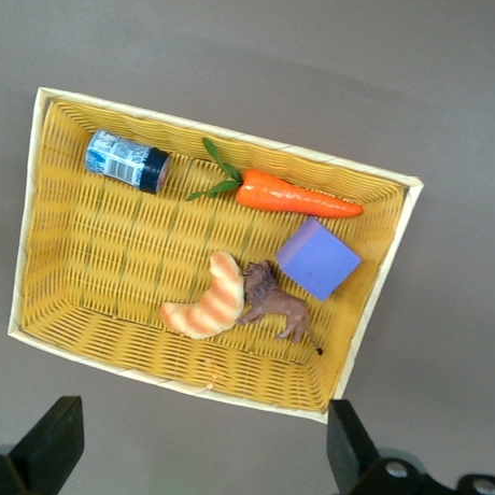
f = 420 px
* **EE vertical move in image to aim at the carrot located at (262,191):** up
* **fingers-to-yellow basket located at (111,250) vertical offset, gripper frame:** up: 28mm
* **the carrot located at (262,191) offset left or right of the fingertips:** right: 40mm
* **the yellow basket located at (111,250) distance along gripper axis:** 345mm
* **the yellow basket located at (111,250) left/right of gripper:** left
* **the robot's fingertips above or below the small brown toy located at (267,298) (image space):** below
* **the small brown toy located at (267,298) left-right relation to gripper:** right
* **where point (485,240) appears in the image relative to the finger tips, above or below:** above
